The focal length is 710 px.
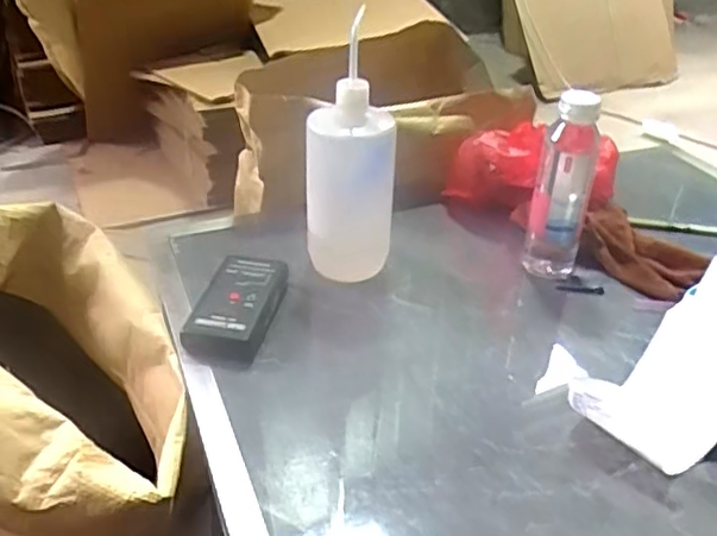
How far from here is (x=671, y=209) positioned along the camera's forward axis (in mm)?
938

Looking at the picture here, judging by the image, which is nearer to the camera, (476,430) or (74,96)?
(476,430)

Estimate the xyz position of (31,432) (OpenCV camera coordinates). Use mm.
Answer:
(-271, 136, 591)

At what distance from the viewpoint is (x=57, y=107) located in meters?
2.032

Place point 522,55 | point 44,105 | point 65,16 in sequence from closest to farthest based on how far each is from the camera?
point 65,16
point 44,105
point 522,55

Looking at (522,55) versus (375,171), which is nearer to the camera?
(375,171)

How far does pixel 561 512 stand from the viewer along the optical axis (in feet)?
1.709

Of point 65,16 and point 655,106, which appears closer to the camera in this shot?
point 65,16

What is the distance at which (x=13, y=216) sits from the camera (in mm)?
806

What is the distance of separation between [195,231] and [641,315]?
515 millimetres

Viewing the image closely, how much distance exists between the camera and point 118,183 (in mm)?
1876

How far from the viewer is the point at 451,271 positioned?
781 mm

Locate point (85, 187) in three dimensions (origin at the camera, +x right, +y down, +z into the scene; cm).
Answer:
(-74.9, -22.2, 194.1)

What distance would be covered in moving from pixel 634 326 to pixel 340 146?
34.3cm

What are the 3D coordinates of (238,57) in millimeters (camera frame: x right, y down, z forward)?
(-301, -528, 1767)

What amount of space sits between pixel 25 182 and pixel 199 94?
2.125 feet

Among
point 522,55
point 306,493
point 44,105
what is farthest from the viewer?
point 522,55

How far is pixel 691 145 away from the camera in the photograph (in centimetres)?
205.6

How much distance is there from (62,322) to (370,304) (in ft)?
1.207

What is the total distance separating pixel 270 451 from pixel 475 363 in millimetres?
203

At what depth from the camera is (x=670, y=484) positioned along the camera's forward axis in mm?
546

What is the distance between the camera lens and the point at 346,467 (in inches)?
21.62

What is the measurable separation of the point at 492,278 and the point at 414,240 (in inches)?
3.88
